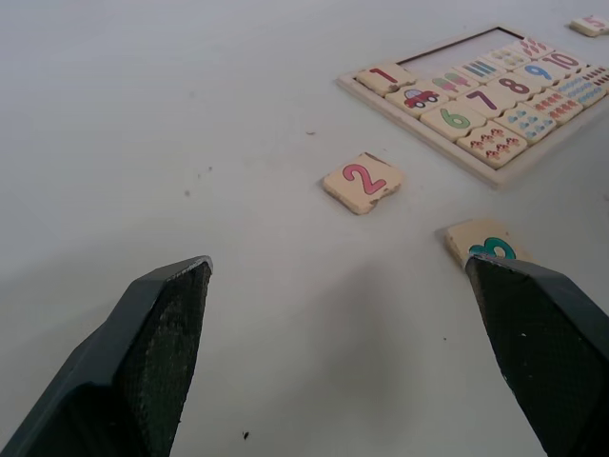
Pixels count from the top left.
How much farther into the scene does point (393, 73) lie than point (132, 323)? Approximately 19 centimetres.
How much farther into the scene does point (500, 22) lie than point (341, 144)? Approximately 14 centimetres.
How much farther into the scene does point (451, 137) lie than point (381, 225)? Approximately 4 centimetres.
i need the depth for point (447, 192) Approximately 19 centimetres.
